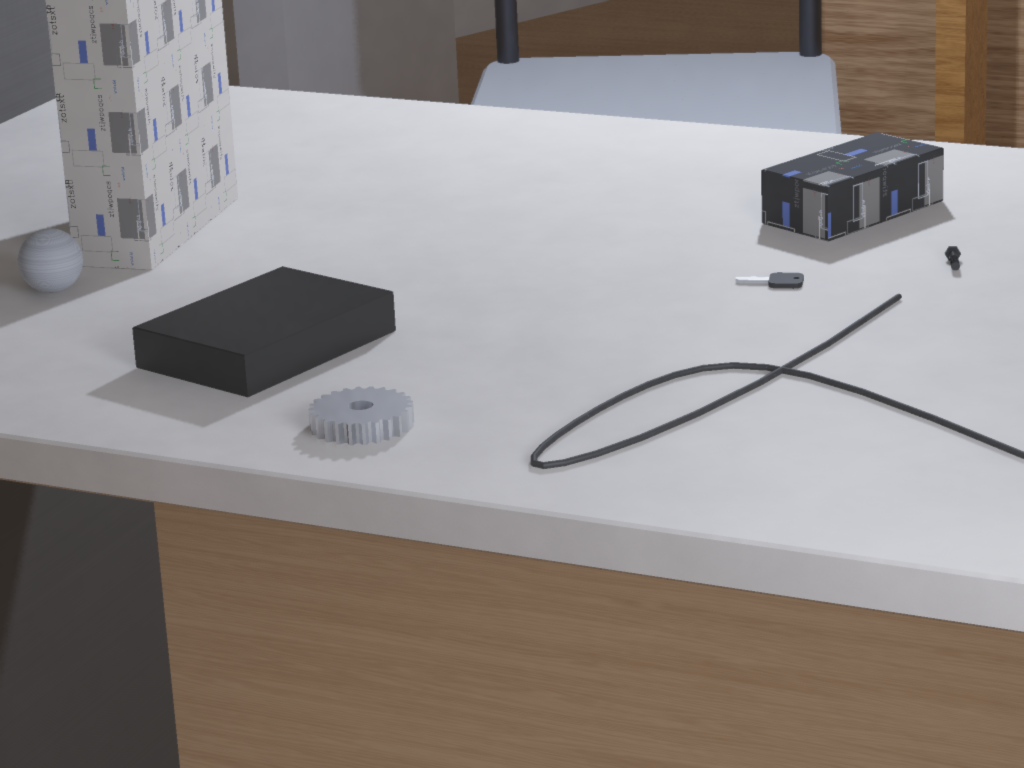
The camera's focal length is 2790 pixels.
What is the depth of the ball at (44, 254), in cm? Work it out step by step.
Real size ≈ 4.2 cm
Endpoints: (27, 237), (72, 282)
Apparent size = √((72 - 27)² + (282 - 237)²) = 64 px
Distance from the camera = focal length · real size / apparent size = 2790 · 4.2 / 64 = 183.1 cm
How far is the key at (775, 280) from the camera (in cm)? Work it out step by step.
Real size ≈ 4.3 cm
Endpoints: (736, 280), (803, 280)
Apparent size = 803 - 736 = 67 px
Distance from the camera = focal length · real size / apparent size = 2790 · 4.3 / 67 = 179.1 cm
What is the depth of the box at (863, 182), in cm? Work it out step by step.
Real size ≈ 13.7 cm
Endpoints: (762, 216), (943, 157)
Apparent size = √((943 - 762)² + (216 - 157)²) = 190 px
Distance from the camera = focal length · real size / apparent size = 2790 · 13.7 / 190 = 201.2 cm
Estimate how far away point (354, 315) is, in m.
1.723
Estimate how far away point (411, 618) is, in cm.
308.7
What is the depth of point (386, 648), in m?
3.020
